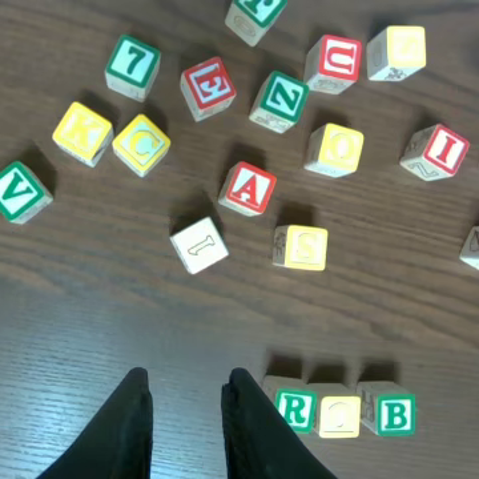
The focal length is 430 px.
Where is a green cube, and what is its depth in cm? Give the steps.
Position in the image: (16, 192)
Endpoints: (1, 173), (35, 214)
Size in pixels = √((35 − 1)² + (214 − 173)²) = 53 px
True size ≈ 3.4 cm
Distance = focal length × true size ÷ size in pixels = 430 × 3.4 ÷ 53 = 27.6 cm
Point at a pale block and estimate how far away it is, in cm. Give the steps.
Position in the image: (197, 241)
Endpoints: (180, 256), (220, 234)
Size in pixels = √((220 − 180)² + (256 − 234)²) = 46 px
True size ≈ 3.1 cm
Distance = focal length × true size ÷ size in pixels = 430 × 3.1 ÷ 46 = 29.0 cm
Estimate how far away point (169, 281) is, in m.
0.326
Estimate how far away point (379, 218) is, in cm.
34.5
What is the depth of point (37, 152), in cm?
31.6
